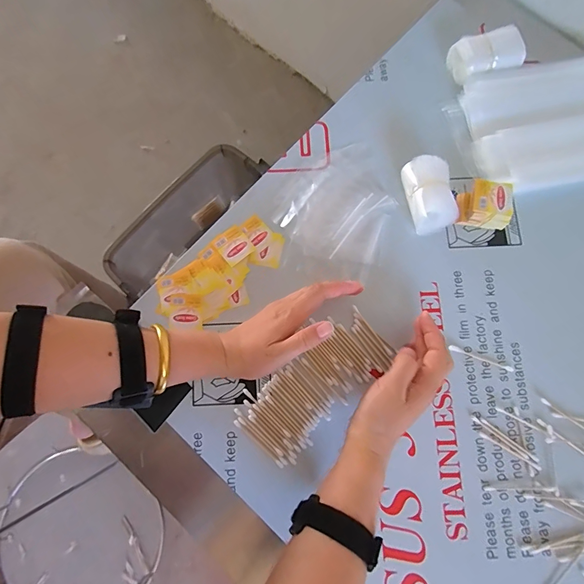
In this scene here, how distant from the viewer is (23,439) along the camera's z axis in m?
0.851

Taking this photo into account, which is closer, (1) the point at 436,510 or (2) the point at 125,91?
(1) the point at 436,510

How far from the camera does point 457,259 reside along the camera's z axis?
0.460 meters

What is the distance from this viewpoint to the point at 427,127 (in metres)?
0.494

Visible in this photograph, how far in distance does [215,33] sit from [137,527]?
1222 millimetres

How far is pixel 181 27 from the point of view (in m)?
1.026

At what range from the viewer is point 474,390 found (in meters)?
0.432

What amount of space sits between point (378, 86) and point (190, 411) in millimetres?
474

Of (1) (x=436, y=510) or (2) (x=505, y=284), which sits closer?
(1) (x=436, y=510)

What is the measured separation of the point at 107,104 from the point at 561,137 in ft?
3.307

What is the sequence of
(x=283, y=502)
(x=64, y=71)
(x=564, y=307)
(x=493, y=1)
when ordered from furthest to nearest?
(x=64, y=71) > (x=493, y=1) > (x=564, y=307) > (x=283, y=502)

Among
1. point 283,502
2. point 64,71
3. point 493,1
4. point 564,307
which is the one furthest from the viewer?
point 64,71

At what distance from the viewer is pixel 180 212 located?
0.903m

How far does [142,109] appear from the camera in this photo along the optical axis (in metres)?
1.000

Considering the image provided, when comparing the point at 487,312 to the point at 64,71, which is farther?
the point at 64,71

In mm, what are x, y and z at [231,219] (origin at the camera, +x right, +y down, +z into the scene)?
(-75, -91, 475)

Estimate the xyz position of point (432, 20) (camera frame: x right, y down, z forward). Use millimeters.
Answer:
(191, -368, 518)

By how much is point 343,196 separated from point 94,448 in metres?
0.695

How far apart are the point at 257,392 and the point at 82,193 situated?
82.4cm

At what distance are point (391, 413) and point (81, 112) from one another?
1067 millimetres

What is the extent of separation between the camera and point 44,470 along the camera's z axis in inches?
32.63

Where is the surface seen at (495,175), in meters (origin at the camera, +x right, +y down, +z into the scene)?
(0.249, -0.143, 0.468)

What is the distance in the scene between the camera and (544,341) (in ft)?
1.453
